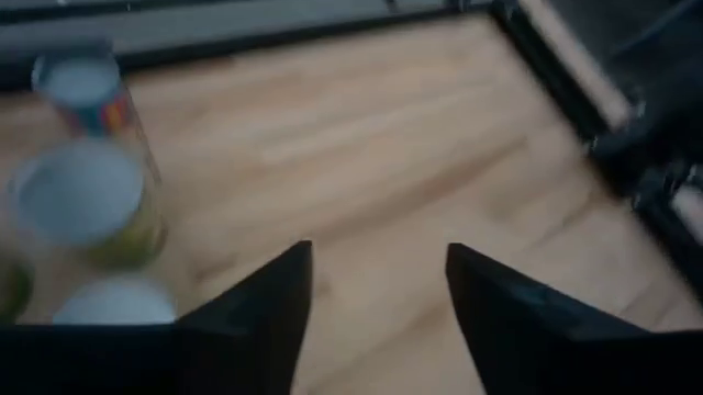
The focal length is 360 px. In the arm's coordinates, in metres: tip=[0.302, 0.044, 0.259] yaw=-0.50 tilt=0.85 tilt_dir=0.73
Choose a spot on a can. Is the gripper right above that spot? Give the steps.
Can: at (81, 199)
Where the gripper would land: (267, 335)
Offset right in the image ≈ -0.132 m
Offset up in the image ≈ 0.061 m
Image right, in the arm's axes = (cos(yaw), sin(yaw)) = (cos(-0.50), sin(-0.50)) = (0.878, -0.479)
Image up, in the arm's axes = (-sin(yaw), cos(yaw)) = (0.479, 0.878)
Move = offset right × image right + offset up × image up = -0.132 × (0.878, -0.479) + 0.061 × (0.479, 0.878) = (-0.087, 0.117) m
New position = tip + move = (0.302, 0.044) + (-0.087, 0.117) = (0.215, 0.161) m
Length of the move = √((-0.087)² + 0.117²) = 0.146 m
Lined up (within 0.02 m)? 0.146 ≥ 0.02, so no
